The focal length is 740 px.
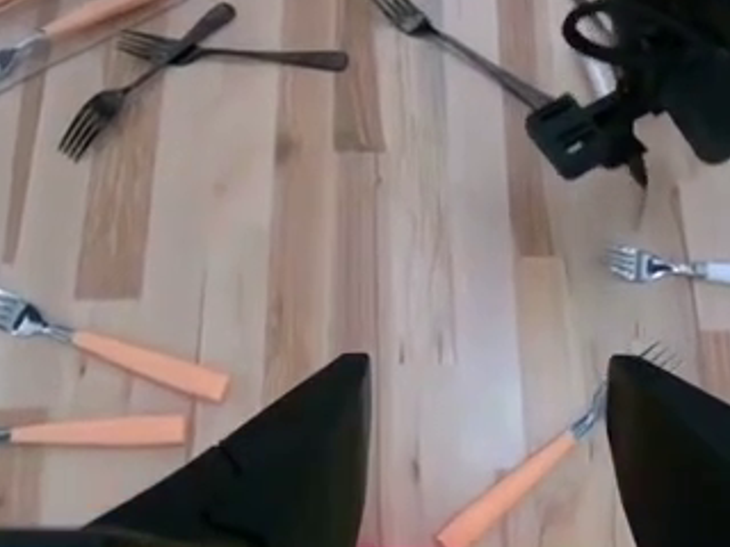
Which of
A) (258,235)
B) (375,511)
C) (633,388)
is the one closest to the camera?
(633,388)

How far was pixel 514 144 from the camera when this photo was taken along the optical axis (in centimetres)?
56.0

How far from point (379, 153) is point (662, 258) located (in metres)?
0.223

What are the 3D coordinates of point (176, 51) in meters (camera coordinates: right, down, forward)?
(-0.145, -0.173, 0.584)

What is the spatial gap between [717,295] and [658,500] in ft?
1.591

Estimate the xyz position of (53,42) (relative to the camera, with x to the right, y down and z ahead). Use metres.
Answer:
(-0.239, -0.179, 0.585)

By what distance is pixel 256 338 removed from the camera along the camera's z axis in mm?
514

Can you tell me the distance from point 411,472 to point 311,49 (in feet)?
1.095

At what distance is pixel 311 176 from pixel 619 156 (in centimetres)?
22.4

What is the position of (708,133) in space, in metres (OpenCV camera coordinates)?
(0.186, -0.076, 0.387)

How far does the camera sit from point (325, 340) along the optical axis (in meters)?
0.512

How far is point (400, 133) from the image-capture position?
0.564 metres

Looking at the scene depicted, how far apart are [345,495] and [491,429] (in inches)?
16.48

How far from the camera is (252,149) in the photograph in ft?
1.841

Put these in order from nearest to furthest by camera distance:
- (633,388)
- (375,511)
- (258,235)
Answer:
(633,388), (375,511), (258,235)

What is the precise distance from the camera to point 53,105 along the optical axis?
0.574m

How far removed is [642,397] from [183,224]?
0.484 metres

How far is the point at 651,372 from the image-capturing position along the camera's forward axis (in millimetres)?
95

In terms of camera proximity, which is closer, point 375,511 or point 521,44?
point 375,511

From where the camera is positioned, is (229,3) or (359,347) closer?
(359,347)

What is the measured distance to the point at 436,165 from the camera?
555mm

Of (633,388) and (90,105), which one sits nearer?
(633,388)

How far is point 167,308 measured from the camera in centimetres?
52.1
